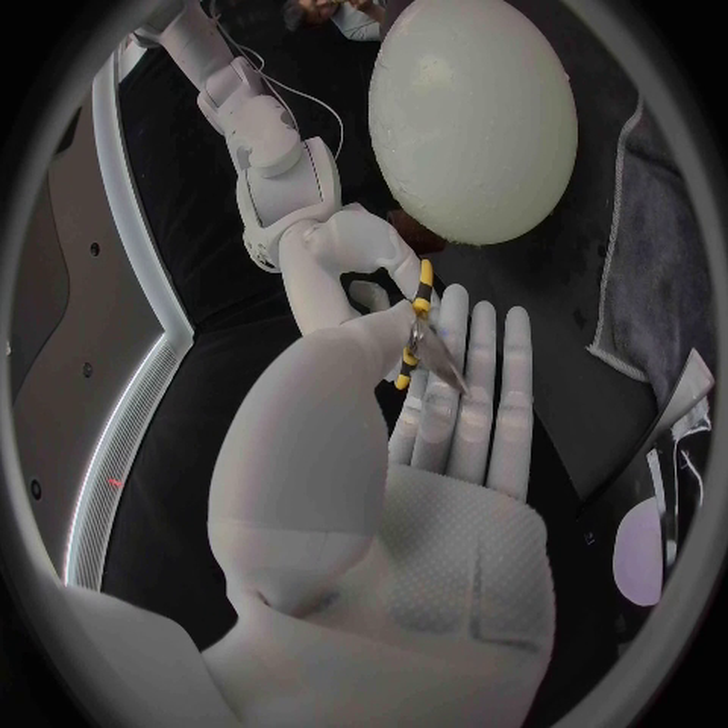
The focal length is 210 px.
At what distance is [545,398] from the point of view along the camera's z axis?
6.89 inches

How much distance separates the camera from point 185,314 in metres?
1.020

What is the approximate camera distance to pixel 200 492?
0.516 metres

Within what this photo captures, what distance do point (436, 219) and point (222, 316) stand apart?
4.650 ft

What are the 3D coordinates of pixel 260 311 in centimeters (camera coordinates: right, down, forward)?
(-62.6, -24.3, 111.6)

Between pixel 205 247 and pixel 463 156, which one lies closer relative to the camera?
pixel 463 156

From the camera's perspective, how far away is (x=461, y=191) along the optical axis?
95 mm

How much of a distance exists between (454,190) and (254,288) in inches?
50.35

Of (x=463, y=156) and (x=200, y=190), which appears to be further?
(x=200, y=190)

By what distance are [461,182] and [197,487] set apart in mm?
887

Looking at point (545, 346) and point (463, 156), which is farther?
point (545, 346)

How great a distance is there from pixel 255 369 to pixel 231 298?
0.539 meters

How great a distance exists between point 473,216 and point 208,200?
49.25 inches

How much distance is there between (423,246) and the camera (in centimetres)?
37.2

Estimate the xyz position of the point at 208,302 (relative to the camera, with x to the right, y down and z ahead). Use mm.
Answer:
(-990, -304, 1056)

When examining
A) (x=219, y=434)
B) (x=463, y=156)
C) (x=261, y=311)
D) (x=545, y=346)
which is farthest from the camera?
(x=261, y=311)

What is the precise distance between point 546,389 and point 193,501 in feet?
3.011

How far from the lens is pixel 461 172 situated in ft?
0.285

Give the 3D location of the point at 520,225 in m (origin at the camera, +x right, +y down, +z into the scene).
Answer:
(0.102, -0.072, 0.101)

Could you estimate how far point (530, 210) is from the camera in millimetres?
91

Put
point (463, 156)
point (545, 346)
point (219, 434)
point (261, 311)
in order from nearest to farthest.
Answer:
1. point (463, 156)
2. point (545, 346)
3. point (219, 434)
4. point (261, 311)

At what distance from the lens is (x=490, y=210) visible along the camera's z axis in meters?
0.097

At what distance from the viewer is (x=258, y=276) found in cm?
107.5
